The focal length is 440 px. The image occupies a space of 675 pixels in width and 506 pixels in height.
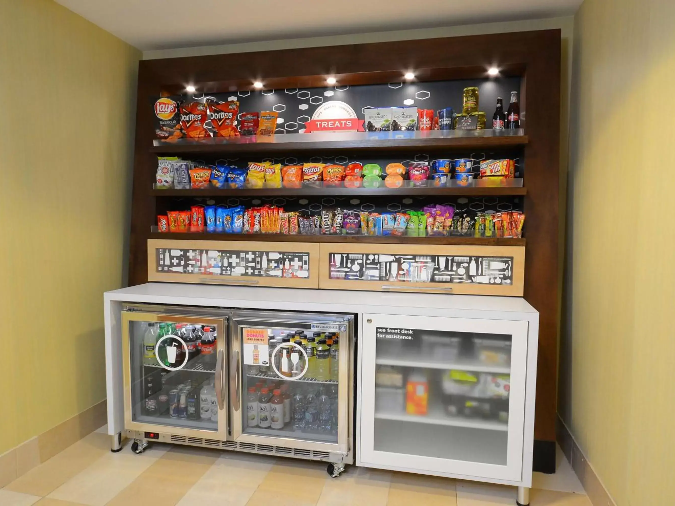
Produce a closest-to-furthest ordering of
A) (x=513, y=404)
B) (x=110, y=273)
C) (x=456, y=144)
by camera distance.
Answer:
(x=513, y=404) < (x=456, y=144) < (x=110, y=273)

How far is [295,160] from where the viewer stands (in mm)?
2853

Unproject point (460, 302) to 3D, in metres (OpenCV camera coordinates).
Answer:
(0.62, 0.25, 2.23)

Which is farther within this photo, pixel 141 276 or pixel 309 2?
pixel 141 276

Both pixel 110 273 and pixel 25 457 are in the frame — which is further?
pixel 110 273

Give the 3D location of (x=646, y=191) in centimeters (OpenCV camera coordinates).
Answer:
(114, -23, 164)

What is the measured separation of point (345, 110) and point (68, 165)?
1.61 meters

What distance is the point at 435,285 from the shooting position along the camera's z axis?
247 cm

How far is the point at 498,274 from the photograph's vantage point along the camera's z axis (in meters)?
2.42

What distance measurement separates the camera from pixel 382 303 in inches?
86.3

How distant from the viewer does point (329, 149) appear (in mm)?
2590

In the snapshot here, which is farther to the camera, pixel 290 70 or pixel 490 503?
pixel 290 70

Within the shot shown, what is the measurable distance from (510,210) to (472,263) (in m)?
0.46

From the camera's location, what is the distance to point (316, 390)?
97.8 inches

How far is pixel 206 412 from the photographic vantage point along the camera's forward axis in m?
2.47

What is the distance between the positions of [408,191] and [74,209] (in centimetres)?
190

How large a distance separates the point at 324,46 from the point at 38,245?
1.97 meters

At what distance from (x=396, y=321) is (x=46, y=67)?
88.4 inches

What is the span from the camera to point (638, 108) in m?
1.70

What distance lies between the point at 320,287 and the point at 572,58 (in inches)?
75.2

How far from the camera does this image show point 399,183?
2.51 meters

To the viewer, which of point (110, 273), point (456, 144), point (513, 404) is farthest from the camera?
point (110, 273)

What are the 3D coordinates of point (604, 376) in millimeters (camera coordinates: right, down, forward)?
(1189, 548, 1984)
